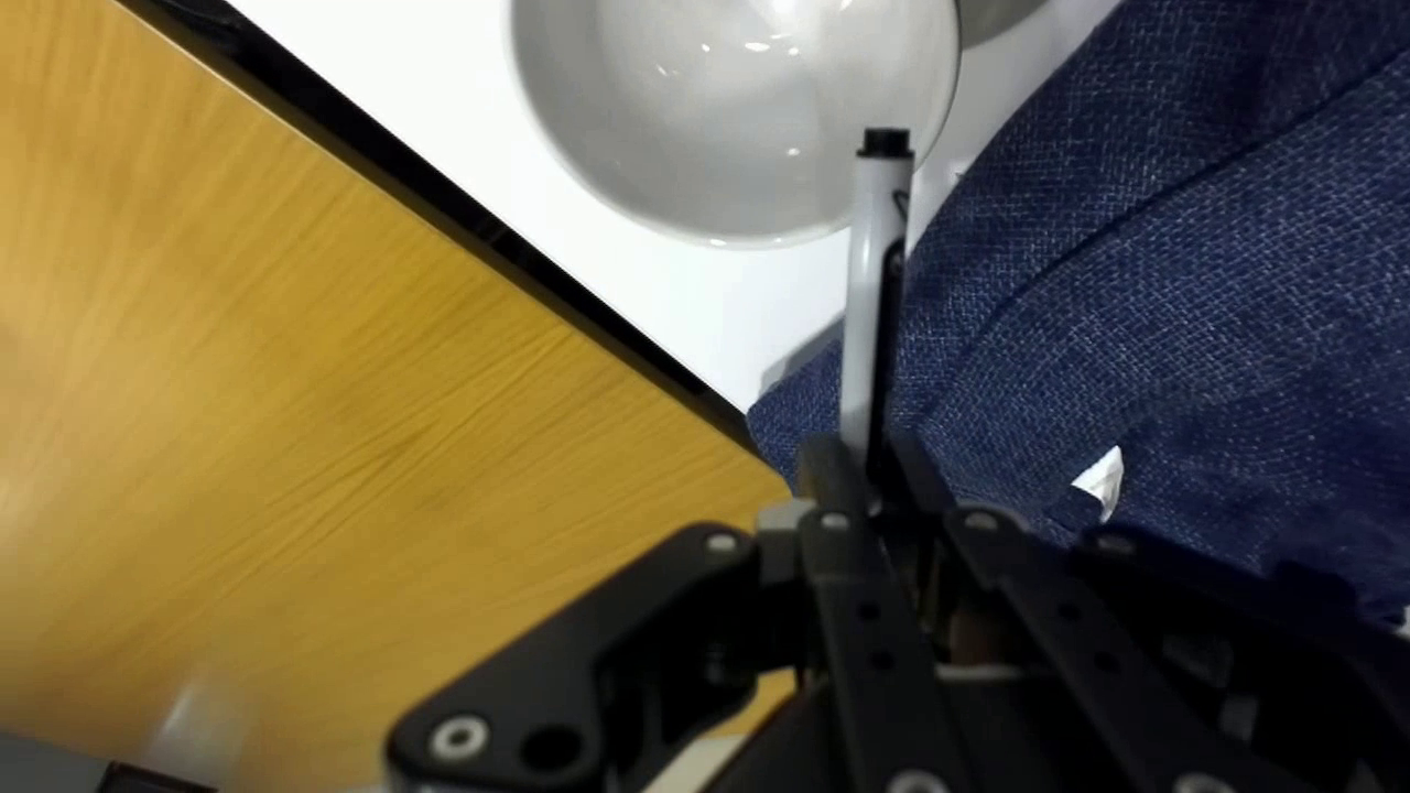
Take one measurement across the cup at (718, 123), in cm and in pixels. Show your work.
Real size ≈ 11.0 cm
Edge pixels: (540, 123), (924, 123)
Size in the image = 924 - 540 = 384 px
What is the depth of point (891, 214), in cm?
14.4
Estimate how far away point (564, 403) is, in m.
0.500
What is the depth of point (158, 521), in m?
0.745
